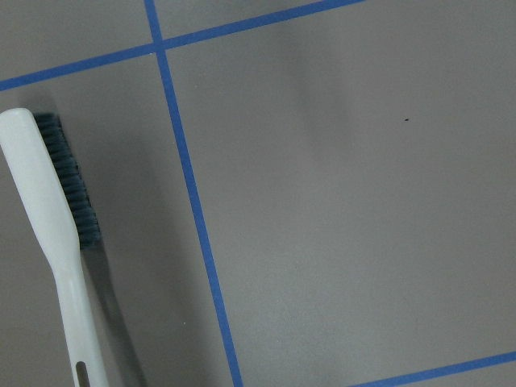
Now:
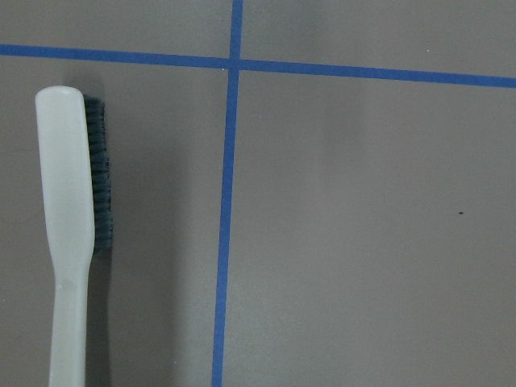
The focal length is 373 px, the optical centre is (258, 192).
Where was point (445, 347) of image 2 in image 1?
[425, 249]
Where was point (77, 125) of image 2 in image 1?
[34, 138]
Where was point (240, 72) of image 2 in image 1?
[166, 51]
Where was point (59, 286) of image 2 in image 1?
[57, 277]
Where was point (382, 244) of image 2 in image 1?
[339, 171]
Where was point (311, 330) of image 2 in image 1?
[295, 265]
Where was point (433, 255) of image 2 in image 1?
[390, 168]
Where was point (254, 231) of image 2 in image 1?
[219, 191]
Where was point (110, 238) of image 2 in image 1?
[97, 230]
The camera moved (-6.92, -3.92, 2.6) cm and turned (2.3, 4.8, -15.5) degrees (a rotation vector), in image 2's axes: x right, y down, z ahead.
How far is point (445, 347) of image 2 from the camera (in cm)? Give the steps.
In image 1: (425, 249)
Lens distortion: small
Corrected for the turn = (425, 249) rotated by (-2.3, -4.8, 15.5) degrees = (368, 300)
Disparity in x = 368 − 445 = -77 px
Pixels from centre = 368 − 258 = 110 px
Depth = (focal length × move right − pixels from centre × move ahead) / disparity = (373 × (-6.92) − 110 × 2.6) / (-77) = (-2581.16 − 286) / (-77) = -2867.16 / (-77) = 37.2 cm
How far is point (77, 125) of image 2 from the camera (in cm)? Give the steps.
In image 1: (34, 138)
Lens distortion: small
Corrected for the turn = (34, 138) rotated by (-2.3, -4.8, 15.5) degrees = (14, 86)
Disparity in x = 14 − 77 = -63 px
Pixels from centre = 14 − 258 = -244 px
Depth = (focal length × move right − pixels from centre × move ahead) / disparity = (373 × (-6.92) − (-244) × 2.6) / (-63) = (-2581.16 − (-634.4)) / (-63) = -1946.76 / (-63) = 30.9 cm
